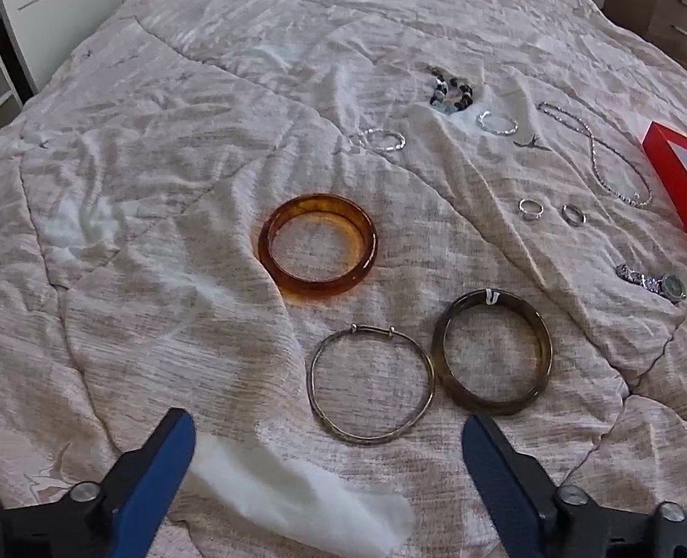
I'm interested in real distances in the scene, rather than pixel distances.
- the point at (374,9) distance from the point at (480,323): 0.61 m.
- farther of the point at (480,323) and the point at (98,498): The point at (480,323).
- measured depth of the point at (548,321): 0.22 m.
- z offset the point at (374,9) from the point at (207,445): 0.39 m.
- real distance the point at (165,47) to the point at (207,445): 0.66 m.
